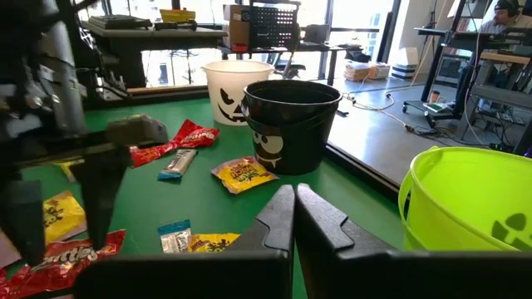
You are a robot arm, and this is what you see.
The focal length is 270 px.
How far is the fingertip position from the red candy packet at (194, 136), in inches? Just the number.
16.2
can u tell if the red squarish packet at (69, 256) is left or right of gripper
left
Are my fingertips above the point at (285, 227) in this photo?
Yep
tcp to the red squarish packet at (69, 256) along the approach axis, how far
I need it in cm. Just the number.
9.8
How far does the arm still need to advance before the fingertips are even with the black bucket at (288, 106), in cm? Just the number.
24.9
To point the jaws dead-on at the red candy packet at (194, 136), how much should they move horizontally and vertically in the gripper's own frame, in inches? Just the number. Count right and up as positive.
(-5.9, -3.6)
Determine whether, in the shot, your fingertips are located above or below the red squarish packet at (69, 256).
Above
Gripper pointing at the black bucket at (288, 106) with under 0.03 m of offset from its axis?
Yep
